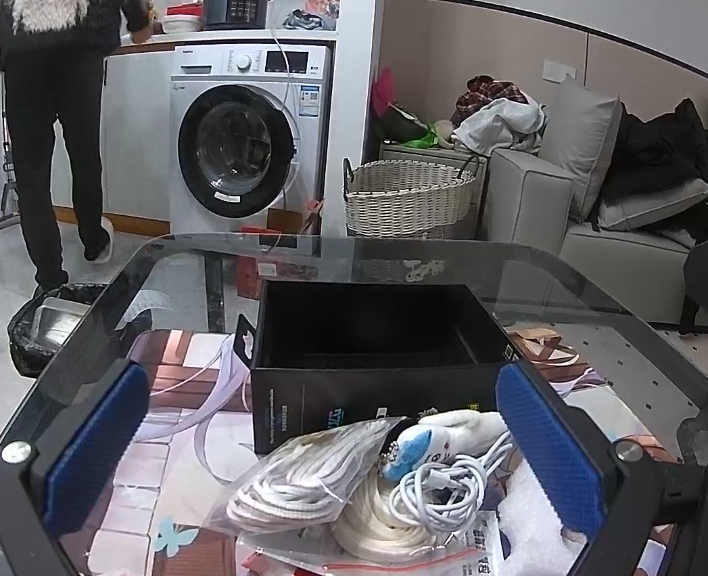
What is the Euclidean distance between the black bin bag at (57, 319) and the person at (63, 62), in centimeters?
79
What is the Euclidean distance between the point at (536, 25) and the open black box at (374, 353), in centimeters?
189
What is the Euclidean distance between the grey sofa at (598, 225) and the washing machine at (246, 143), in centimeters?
127
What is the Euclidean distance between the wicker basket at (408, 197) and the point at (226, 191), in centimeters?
65
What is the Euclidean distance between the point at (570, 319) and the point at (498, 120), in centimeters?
119
